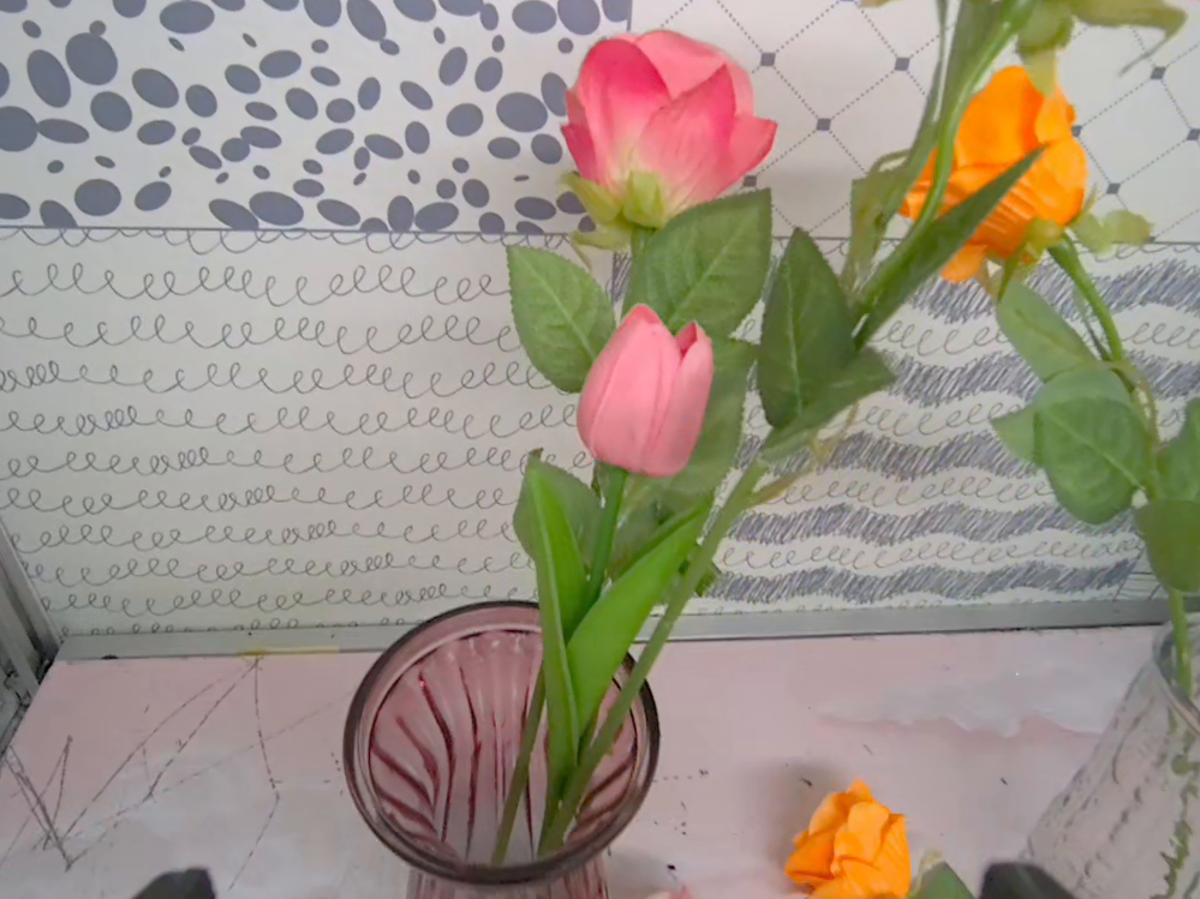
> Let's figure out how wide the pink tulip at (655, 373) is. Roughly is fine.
roughly 0.03 m
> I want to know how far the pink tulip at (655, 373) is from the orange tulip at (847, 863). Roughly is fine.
roughly 0.30 m
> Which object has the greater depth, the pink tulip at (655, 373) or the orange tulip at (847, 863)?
the orange tulip
